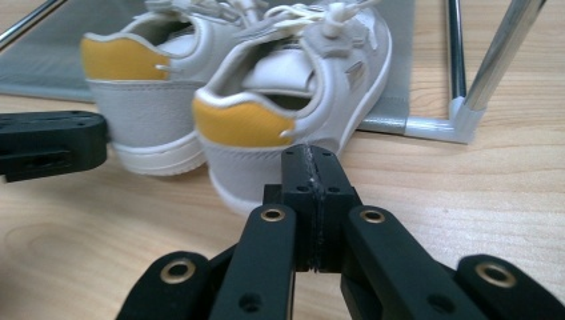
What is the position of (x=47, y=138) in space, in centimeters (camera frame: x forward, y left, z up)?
(12.0, 9.8, 0.9)

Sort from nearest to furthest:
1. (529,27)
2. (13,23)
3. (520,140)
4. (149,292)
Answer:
(149,292) < (529,27) < (520,140) < (13,23)

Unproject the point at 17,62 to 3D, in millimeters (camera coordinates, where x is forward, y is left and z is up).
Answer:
(306, 280, 104)

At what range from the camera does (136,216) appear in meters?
0.172

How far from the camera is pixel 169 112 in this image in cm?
14.0

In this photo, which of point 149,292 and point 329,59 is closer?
point 149,292

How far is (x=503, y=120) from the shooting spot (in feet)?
0.555

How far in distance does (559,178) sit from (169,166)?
0.199 m

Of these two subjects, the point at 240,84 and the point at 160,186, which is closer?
the point at 240,84

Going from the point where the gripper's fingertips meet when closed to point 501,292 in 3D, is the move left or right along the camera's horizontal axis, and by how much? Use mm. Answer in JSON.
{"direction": "right", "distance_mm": 30}

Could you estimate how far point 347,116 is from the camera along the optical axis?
0.136 m

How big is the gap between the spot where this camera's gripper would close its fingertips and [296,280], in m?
0.056

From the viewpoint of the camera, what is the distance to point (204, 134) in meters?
0.121

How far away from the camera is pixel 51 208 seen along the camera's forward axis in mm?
187

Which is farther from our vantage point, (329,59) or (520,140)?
(520,140)

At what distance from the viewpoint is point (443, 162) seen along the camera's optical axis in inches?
6.29

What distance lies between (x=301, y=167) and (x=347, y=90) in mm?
50

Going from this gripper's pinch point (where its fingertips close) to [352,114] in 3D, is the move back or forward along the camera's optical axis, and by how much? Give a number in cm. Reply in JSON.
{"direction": "forward", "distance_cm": 3.3}

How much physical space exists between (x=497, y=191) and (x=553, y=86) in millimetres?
91

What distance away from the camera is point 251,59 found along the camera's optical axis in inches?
4.90

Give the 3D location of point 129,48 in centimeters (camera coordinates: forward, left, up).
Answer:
(12.4, 6.5, 4.8)

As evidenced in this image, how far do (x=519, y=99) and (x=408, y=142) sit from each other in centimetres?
7.6

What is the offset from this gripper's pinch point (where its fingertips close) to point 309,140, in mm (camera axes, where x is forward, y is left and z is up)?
(0, -2, 14)

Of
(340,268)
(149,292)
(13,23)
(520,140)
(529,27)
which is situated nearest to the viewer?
(149,292)

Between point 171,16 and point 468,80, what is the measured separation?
18.7 centimetres

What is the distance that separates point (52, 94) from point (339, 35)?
26.6cm

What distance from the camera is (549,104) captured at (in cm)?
17.1
